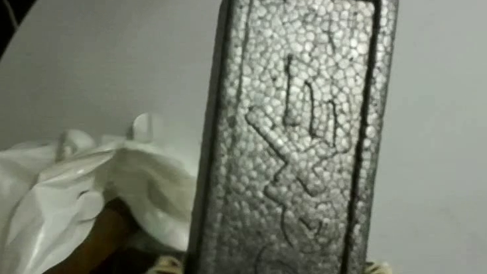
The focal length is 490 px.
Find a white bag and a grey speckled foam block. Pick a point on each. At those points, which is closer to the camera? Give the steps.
White bag: pixel (38, 188), depth ≈ 28.7 cm
Grey speckled foam block: pixel (309, 19), depth ≈ 13.1 cm
Depths: 13.1 < 28.7
Answer: grey speckled foam block
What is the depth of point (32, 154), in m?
0.364
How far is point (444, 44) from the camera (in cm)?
22.6
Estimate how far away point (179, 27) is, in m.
0.324
